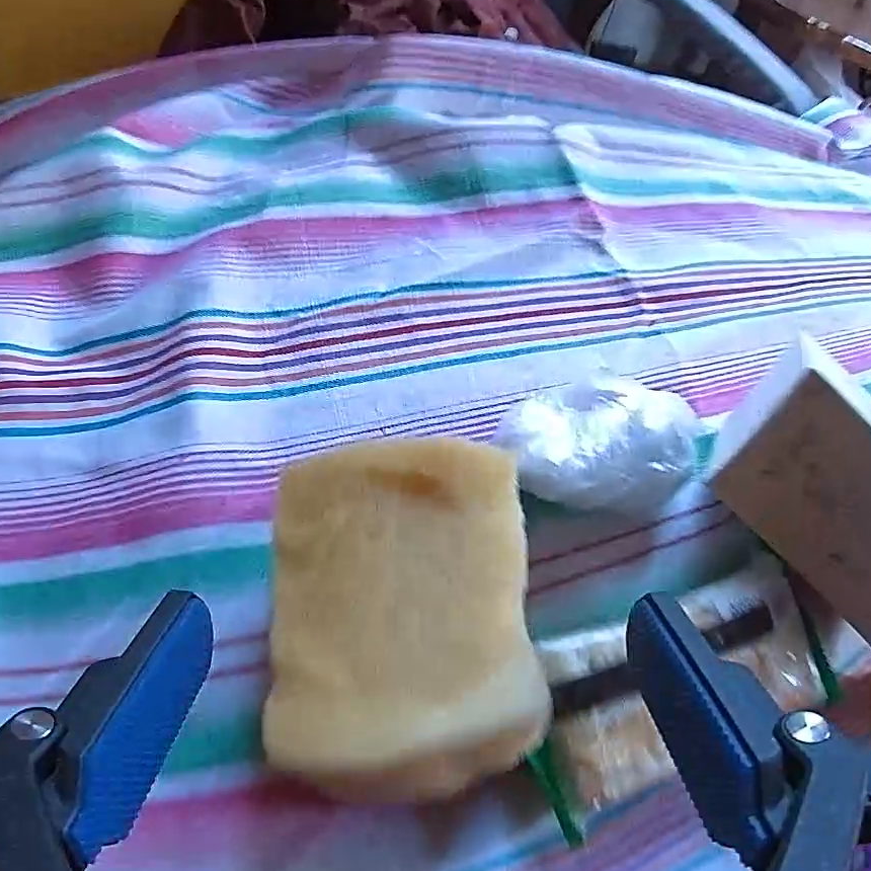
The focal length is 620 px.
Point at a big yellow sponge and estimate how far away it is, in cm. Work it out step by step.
Pixel: (397, 620)
Opposite edges: (270, 620), (526, 620)
Size in pixels = 526 - 270 = 256 px
Real size ≈ 5.0 cm
Distance from the camera = focal length * real size / size in pixels = 620 * 5.0 / 256 = 12.1 cm
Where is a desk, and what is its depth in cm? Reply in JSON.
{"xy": [230, 346], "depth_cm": 18.9}
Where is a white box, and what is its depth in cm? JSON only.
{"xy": [848, 493], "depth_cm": 15.2}
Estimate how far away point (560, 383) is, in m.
0.209
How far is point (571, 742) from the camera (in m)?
0.135
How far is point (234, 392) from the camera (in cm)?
18.2
